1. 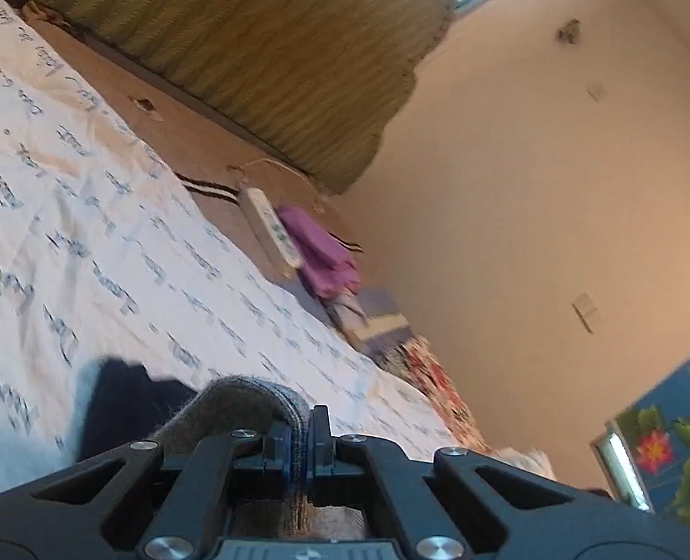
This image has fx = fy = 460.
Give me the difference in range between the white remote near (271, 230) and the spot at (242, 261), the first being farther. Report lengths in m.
about 0.282 metres

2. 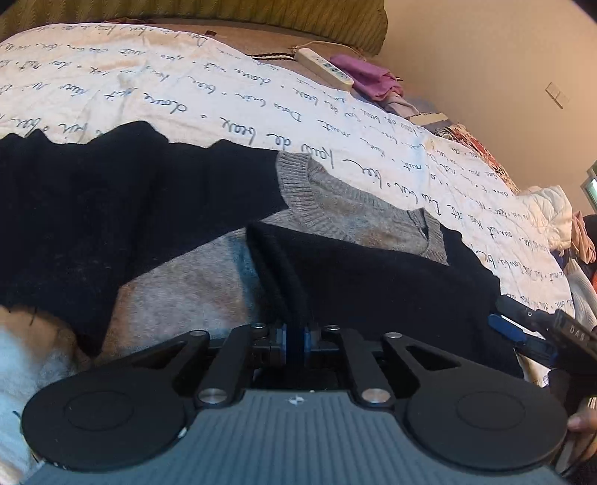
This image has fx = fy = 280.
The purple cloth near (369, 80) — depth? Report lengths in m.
about 0.657 metres

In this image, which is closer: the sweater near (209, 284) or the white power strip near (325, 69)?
the sweater

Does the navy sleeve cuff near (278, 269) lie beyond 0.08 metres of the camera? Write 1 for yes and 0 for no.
1

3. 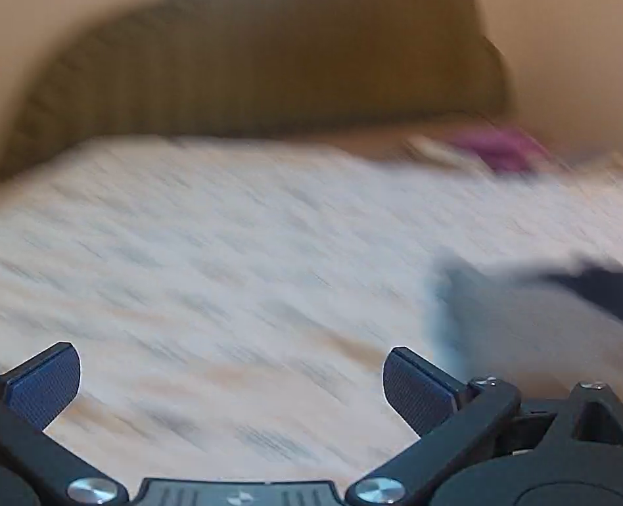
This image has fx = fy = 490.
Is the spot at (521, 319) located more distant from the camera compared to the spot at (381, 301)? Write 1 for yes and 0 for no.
0

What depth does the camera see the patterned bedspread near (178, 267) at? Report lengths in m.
about 0.440 metres

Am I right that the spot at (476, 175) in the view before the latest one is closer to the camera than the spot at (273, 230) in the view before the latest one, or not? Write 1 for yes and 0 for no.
0

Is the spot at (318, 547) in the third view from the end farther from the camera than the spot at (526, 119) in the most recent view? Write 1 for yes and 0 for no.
0

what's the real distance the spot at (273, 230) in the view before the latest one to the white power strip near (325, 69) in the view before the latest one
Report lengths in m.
about 0.605 metres

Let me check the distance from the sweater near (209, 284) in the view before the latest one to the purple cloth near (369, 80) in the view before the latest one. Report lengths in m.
about 0.761 metres

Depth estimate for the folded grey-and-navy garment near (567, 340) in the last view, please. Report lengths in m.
about 0.305 metres

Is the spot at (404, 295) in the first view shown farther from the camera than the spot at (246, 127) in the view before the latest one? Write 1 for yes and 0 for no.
1

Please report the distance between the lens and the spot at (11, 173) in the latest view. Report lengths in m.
about 0.800 metres

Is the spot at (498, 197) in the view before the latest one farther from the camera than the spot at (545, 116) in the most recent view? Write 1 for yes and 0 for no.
0

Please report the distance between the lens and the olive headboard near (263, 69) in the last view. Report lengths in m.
about 1.125 metres

